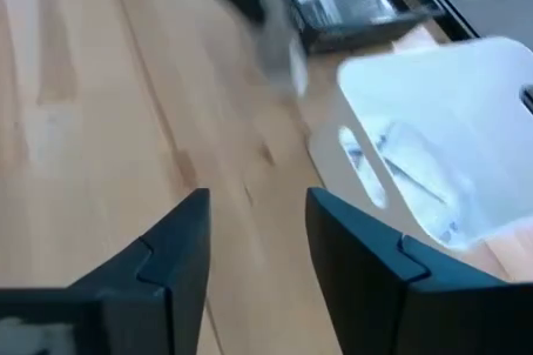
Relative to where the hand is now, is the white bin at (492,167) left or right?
Right

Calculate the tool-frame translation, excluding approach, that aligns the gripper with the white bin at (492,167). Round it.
Right: 22 centimetres, down: 8 centimetres

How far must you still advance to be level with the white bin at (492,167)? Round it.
~22 centimetres

